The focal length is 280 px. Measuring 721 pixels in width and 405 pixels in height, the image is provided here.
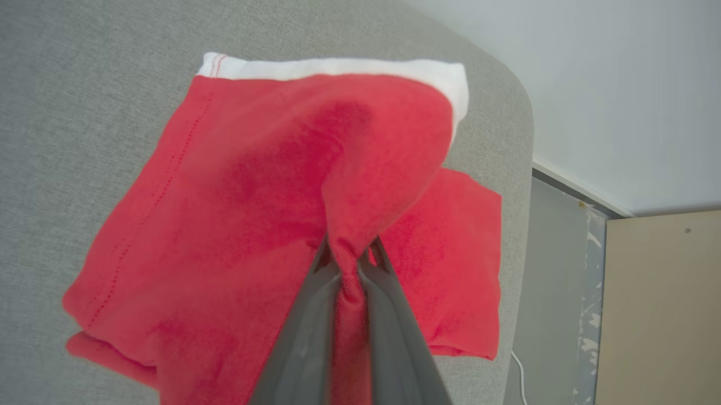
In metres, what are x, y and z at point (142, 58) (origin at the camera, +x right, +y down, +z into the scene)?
(-0.148, -0.114, 0.182)

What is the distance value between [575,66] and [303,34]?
0.445 metres

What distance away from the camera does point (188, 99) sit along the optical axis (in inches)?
7.38

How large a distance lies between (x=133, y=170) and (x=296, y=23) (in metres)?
0.173

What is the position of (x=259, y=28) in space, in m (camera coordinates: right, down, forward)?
(-0.080, -0.157, 0.216)

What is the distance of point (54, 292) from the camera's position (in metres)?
0.160

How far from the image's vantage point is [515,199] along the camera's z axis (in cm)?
32.1

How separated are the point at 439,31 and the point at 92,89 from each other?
0.320 meters

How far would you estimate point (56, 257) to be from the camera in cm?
16.0

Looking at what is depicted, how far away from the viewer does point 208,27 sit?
201mm

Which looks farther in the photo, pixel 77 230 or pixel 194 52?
pixel 194 52

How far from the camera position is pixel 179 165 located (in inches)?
7.07

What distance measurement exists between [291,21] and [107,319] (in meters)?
0.254

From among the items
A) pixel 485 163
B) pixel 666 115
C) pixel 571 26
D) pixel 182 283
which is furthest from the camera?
pixel 666 115

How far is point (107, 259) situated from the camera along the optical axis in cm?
16.7

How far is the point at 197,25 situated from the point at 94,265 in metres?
0.181

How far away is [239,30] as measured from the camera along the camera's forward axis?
21.0cm

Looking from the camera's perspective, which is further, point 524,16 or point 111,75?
point 524,16

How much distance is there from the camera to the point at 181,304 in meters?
0.154

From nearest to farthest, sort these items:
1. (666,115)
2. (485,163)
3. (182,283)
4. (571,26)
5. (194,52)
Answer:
(182,283)
(194,52)
(485,163)
(571,26)
(666,115)

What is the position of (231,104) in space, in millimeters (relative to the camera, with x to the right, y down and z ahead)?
(-85, -80, 182)

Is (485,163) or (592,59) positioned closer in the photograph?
(485,163)
